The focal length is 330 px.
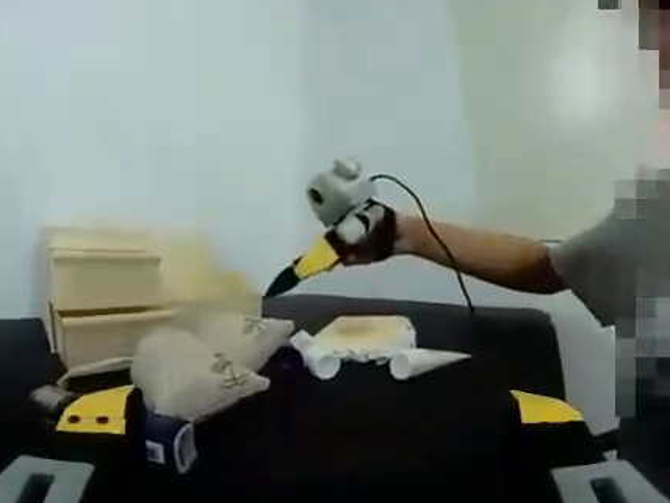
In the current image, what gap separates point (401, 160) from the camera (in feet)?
2.699

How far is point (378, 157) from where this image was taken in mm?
860

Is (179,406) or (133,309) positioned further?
(133,309)

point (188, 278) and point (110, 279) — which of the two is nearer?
point (110, 279)

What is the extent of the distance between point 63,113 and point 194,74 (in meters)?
0.335

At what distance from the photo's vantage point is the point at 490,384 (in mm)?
266

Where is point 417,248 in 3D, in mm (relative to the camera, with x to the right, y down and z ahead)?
(109, -4, 432)

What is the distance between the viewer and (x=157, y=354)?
0.210 meters

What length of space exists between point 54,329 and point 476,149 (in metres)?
0.853

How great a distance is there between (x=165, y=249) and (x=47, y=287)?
1.111 feet

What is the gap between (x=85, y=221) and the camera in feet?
1.579

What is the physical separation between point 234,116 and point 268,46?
0.283 m

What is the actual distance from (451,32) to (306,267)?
0.798 meters

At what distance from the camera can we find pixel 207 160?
707 mm

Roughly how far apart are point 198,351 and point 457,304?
0.655 m

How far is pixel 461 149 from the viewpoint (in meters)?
0.734

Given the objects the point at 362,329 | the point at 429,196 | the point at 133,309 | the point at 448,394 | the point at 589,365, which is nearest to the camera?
the point at 448,394

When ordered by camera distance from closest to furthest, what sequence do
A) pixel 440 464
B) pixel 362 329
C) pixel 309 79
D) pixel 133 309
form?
pixel 440 464, pixel 133 309, pixel 362 329, pixel 309 79

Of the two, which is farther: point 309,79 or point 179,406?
point 309,79

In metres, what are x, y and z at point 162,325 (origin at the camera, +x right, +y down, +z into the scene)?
(-0.180, 0.078, 0.308)

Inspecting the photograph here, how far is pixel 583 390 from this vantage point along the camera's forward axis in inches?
21.19

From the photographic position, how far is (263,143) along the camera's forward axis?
846 millimetres

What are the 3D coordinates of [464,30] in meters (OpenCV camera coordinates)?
(0.349, -0.586, 0.694)
